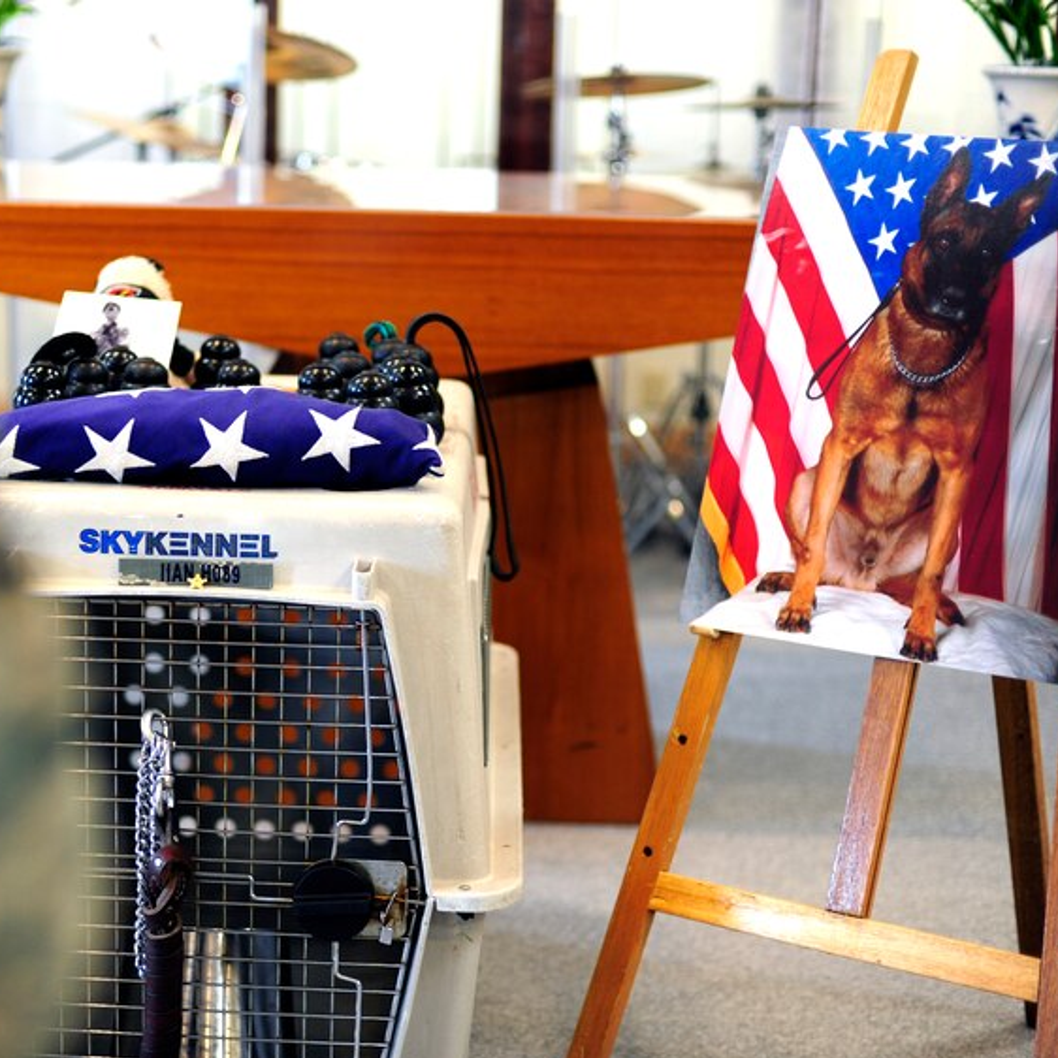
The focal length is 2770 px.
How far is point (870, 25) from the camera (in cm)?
647.3
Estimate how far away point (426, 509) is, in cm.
245.1
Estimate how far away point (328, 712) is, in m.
2.497
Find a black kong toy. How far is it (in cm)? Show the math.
Location: (81, 371)
Edges: (17, 377), (164, 368)
Size in pixels = sqrt((164 - 17)^2 + (377 - 368)^2) = 147 px
Physical size: about 14.4 cm
Depth = focal length * physical size / size in pixels = 2770 * 14.4 / 147 = 271.3 cm
